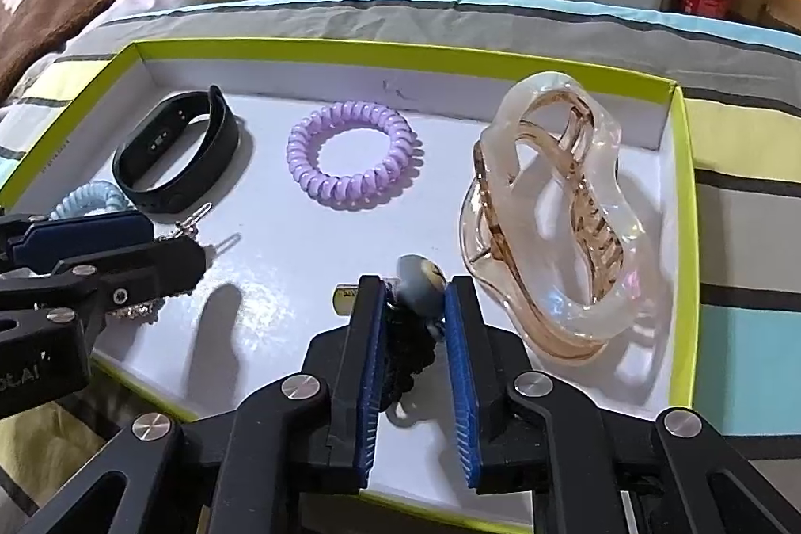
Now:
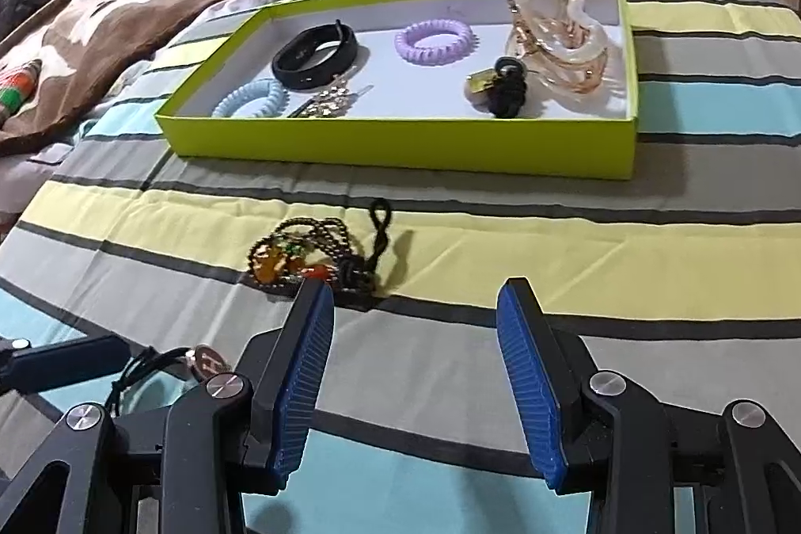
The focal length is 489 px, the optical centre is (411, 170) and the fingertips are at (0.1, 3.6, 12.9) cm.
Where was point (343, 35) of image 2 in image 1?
[214, 119]
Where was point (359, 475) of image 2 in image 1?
out of view
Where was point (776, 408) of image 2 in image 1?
out of view
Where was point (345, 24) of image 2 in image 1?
[223, 97]
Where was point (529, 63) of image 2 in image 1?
[484, 276]
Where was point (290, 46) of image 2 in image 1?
[147, 124]
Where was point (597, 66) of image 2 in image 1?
[611, 313]
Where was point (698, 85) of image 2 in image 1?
[767, 315]
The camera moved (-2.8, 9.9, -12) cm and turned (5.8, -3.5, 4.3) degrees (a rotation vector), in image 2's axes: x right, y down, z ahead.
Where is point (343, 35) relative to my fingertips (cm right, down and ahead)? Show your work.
Same point in image 1: (214, 119)
Lens distortion: small
Without the rotation = (214, 119) rotated by (-5.8, 3.5, -4.3) degrees = (247, 183)
Shift in y = 183 − 35 = 148 px
Pixels from centre = 183 − 170 = 13 px
Depth = (focal length × move down − pixels from centre × move ahead) ÷ shift = (489 × 9.9 − 13 × (-12)) ÷ 148 = (4841.1 − (-156)) ÷ 148 = 4997.1 ÷ 148 = 33.8 cm
Right of the camera ≈ -4.9 cm
Down from the camera ≈ -9.6 cm
From the fingertips = (right, down, depth) − fingertips = (-4.9, -9.6, 33.8) − (0.1, 3.6, 12.9) = (-5.0, -13.2, 20.9) cm
Between the fingers? no
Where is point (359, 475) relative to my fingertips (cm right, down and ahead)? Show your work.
Same point in image 1: out of view, so can't triangulate
Depth ≈ 13.7 cm
Right of the camera ≈ -1.7 cm
Down from the camera ≈ 10.0 cm
From the fingertips = (right, down, depth) − fingertips = (-1.7, 10.0, 13.7) − (0.1, 3.6, 12.9) = (-1.8, 6.4, 0.8) cm
Between the fingers? no
